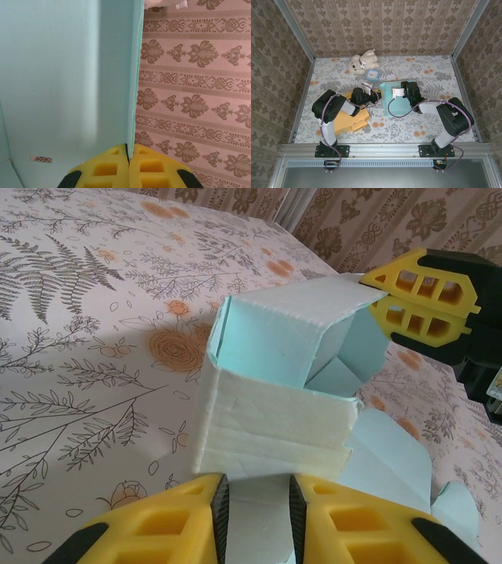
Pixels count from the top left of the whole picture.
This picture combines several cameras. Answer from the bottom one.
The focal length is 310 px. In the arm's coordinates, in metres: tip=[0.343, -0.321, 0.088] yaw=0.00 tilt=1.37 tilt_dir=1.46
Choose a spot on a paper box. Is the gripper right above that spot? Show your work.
Paper box: at (275, 423)
Spot straight below the gripper: (259, 488)
Error right in the image ≈ -0.009 m (as if seen from straight overhead; perspective puts the point's pixel right of the landing spot)
Error up in the image ≈ 0.003 m
Image right, in the arm's axes = (cos(yaw), sin(yaw)) = (cos(0.00), sin(0.00)) = (1.000, 0.000)
Image up, in the arm's axes = (-sin(yaw), cos(yaw)) = (0.000, 1.000)
Move = error right × image right + error up × image up = -0.009 × (1.000, 0.000) + 0.003 × (0.000, 1.000) = (-0.009, 0.003) m
Goal = tip + move = (0.343, -0.321) + (-0.009, 0.003) = (0.334, -0.318) m
Distance to move = √((-0.009)² + 0.003²) = 0.009 m
Lined up (within 0.02 m)? 0.009 < 0.02, so yes
